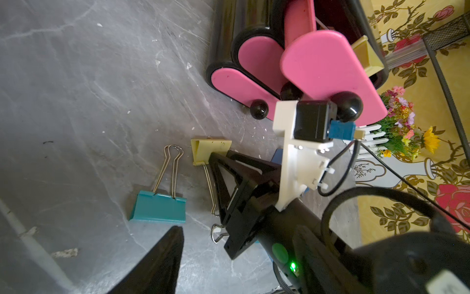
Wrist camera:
**Question:** If the photo were read like a map with north at the top, which of the yellow binder clip at x=366, y=55 or the teal clip at x=158, y=207 would be further north?
**Answer:** the yellow binder clip

**Question:** Which direction, right or left, must x grow across the image so that the teal clip at x=158, y=207 gets a smaller x than the yellow binder clip at x=366, y=55?
**Answer:** right

**Question:** Sweeping the yellow binder clip at x=366, y=55 closer to the teal clip at x=158, y=207: fingers go on which side of the yellow binder clip at x=366, y=55, left or right, in the camera view?
**Answer:** right

